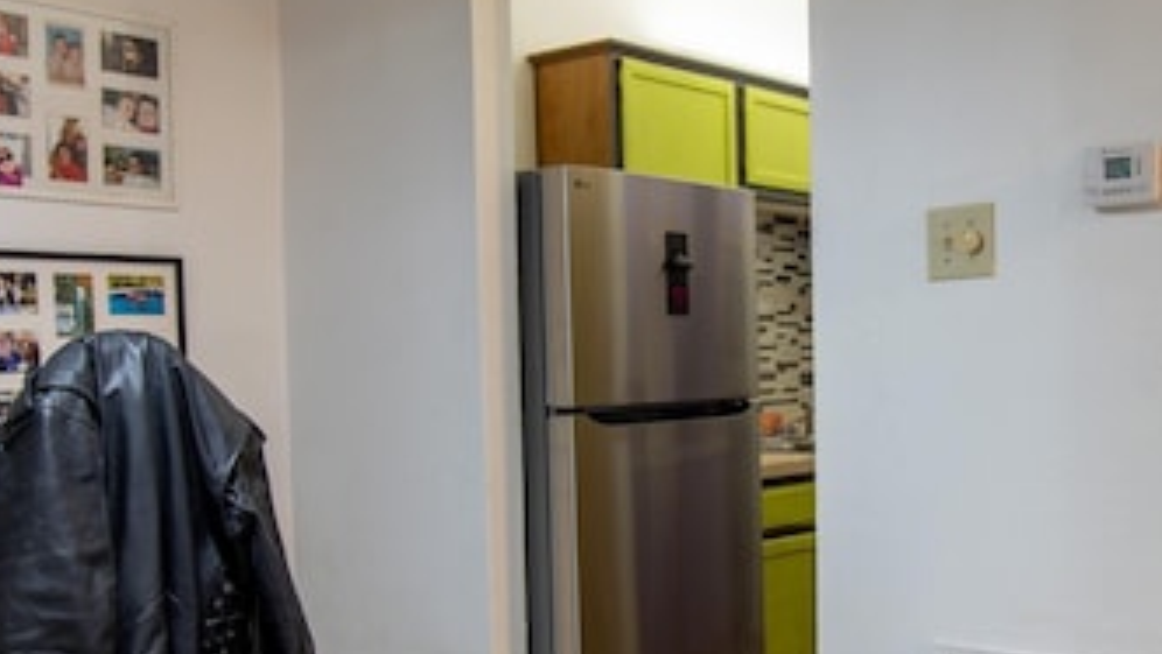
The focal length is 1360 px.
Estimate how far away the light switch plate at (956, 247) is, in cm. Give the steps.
Edge pixels: (960, 204), (960, 281)
Actual span ≈ 12.8 cm
Apparent span = 281 - 204 = 77 px
Distance = focal length * actual span / apparent span = 1360 * 12.8 / 77 = 226.1 cm
